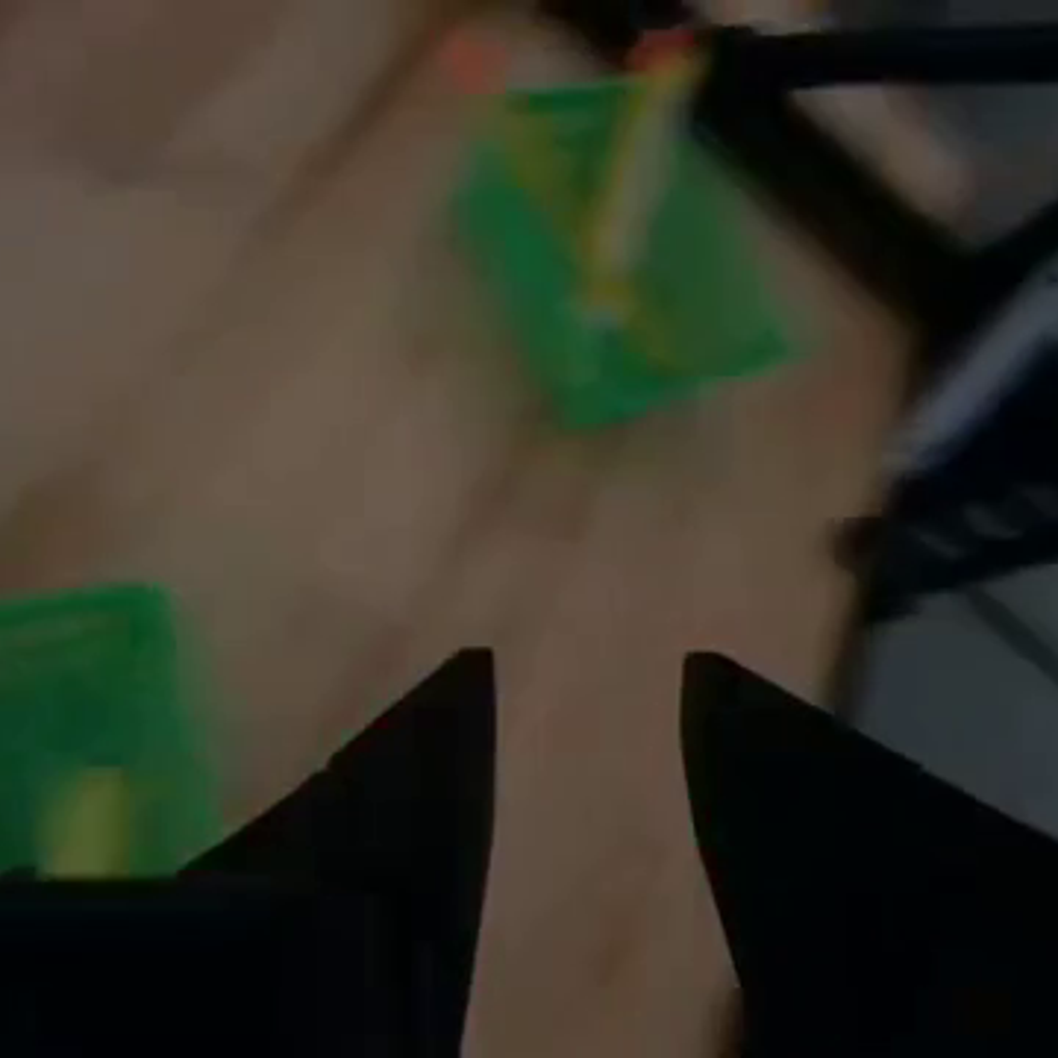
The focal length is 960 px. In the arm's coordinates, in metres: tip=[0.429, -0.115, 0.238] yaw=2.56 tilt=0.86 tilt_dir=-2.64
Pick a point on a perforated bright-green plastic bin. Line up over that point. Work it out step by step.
Perforated bright-green plastic bin: pixel (606, 377)
Spot straight below the gripper: (185, 845)
Error right in the image ≈ 0.144 m
Error up in the image ≈ 0.195 m
Image right, in the arm's axes = (cos(yaw), sin(yaw)) = (cos(2.56), sin(2.56)) = (-0.836, 0.549)
Image up, in the arm's axes = (-sin(yaw), cos(yaw)) = (-0.549, -0.836)
Move = error right * image right + error up * image up = 0.144 * (-0.836, 0.549) + 0.195 * (-0.549, -0.836) = (-0.227, -0.084) m
New position = tip + move = (0.429, -0.115) + (-0.227, -0.084) = (0.202, -0.199) m
Length of the move = sqrt((-0.227)^2 + (-0.084)^2) = 0.242 m
Lined up already (within 0.02 m)? 0.242 >= 0.02, so no
